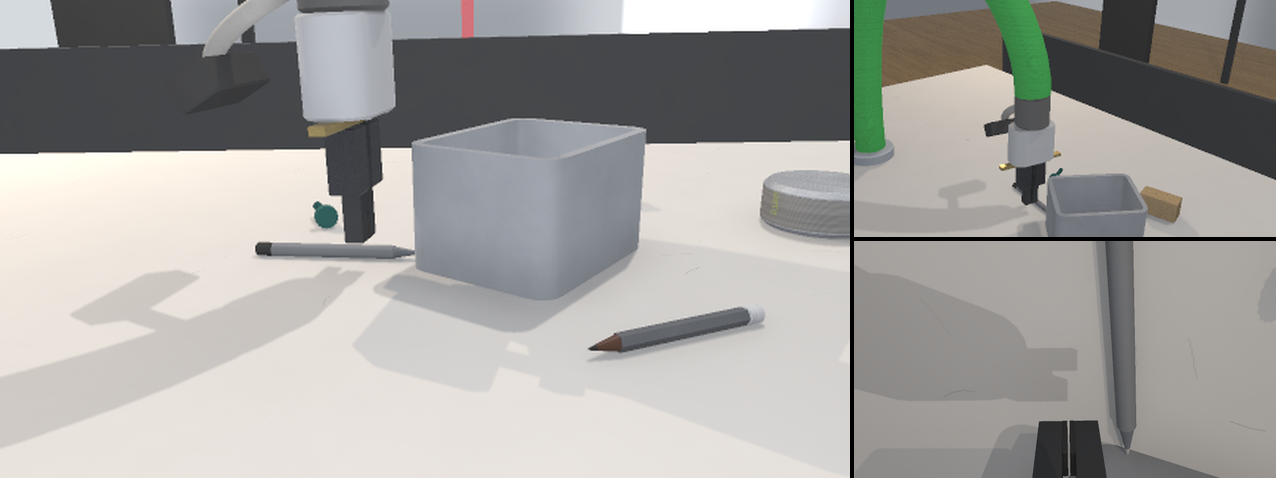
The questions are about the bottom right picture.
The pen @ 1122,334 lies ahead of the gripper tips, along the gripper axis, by 1.3 centimetres.
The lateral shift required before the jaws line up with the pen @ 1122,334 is 2.2 centimetres to the right.
